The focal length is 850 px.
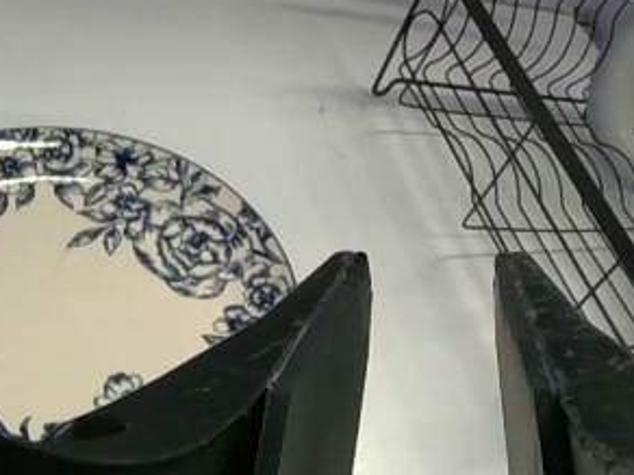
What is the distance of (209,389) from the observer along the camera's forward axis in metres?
0.09

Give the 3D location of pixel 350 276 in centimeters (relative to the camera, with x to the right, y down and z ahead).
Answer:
(0.5, 0.6, 12.8)

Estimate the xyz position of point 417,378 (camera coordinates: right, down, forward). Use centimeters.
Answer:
(6.5, 9.0, 54.9)

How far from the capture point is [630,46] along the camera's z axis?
2.523 feet

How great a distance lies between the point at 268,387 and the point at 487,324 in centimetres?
53.6

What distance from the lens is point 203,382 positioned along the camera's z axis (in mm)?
91

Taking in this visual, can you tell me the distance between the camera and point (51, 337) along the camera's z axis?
17.10 inches

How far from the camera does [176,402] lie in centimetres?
8.6

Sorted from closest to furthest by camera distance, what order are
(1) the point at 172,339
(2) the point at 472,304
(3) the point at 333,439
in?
(3) the point at 333,439 < (1) the point at 172,339 < (2) the point at 472,304

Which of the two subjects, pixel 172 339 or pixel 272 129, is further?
pixel 272 129

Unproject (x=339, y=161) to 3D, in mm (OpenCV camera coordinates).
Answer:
(18, -59, 657)

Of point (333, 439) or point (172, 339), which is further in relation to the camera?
point (172, 339)

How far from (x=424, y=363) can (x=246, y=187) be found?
0.555ft

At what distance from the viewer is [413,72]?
0.77 meters

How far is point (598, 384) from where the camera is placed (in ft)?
0.27

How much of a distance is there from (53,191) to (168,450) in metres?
0.44

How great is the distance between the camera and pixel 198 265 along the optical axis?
48.8 cm

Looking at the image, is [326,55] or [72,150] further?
[326,55]

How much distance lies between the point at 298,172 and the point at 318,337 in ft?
1.74

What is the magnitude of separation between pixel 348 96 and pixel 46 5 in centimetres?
23.8

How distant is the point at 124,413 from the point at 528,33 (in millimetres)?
918

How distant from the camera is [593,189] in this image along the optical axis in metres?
0.52

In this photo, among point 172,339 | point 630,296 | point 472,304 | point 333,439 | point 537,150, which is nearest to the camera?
point 333,439
